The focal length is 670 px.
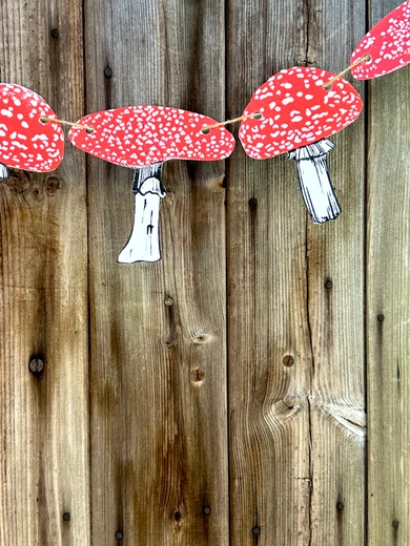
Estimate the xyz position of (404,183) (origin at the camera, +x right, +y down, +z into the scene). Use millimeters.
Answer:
(288, -131, 1000)

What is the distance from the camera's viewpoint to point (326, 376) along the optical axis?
39.4 inches

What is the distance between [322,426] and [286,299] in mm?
195

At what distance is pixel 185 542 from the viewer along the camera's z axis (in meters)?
0.98

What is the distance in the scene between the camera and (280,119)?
865mm

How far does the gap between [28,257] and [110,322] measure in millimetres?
147

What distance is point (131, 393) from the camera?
3.15 ft

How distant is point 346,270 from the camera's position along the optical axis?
39.2 inches

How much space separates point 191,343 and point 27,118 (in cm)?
39

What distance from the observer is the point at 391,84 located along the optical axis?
38.6 inches

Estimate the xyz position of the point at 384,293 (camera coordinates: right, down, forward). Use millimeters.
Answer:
(261, 30, 1007)

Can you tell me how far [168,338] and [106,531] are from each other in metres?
0.29

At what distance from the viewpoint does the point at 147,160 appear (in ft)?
2.82

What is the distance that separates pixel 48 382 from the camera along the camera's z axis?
95cm

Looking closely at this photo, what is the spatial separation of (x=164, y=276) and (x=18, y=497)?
0.38 meters

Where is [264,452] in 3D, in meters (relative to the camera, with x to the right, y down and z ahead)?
(0.09, 0.26, 0.99)

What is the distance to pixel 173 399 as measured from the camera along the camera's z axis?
0.97m

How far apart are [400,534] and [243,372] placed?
34cm
